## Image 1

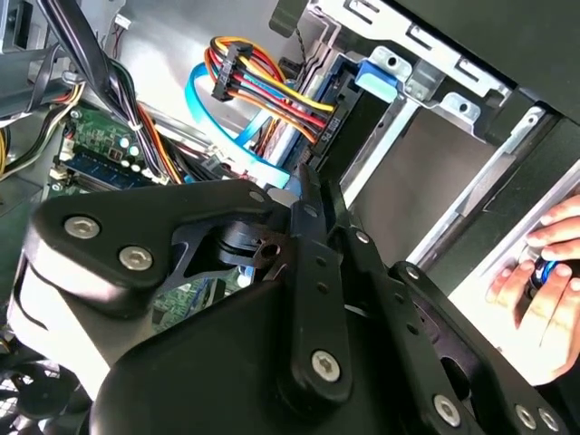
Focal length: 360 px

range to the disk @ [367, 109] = 153 mm
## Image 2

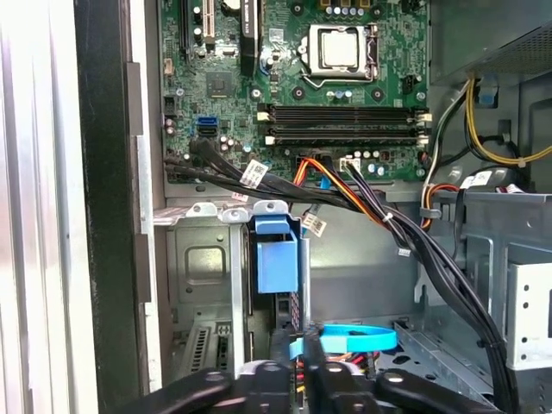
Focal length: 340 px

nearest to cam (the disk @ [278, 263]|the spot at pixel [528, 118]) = The disk @ [278, 263]
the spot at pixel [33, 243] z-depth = 144 mm
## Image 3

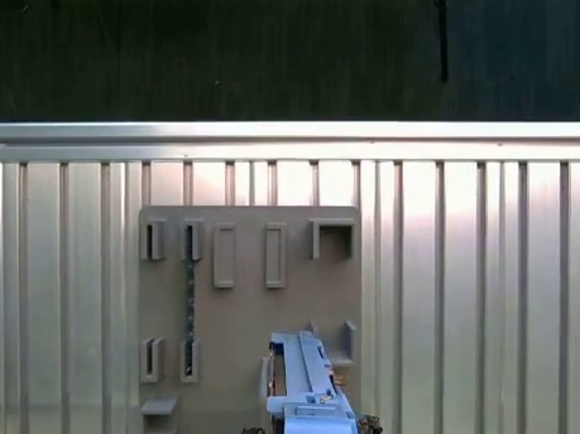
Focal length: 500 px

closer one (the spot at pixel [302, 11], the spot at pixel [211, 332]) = The spot at pixel [211, 332]
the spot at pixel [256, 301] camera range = 459 mm
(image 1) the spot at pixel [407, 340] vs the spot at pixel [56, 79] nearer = The spot at pixel [407, 340]
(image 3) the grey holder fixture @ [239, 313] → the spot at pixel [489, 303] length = 237 mm
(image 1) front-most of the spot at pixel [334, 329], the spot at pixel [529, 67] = The spot at pixel [334, 329]
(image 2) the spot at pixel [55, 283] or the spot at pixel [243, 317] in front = The spot at pixel [55, 283]
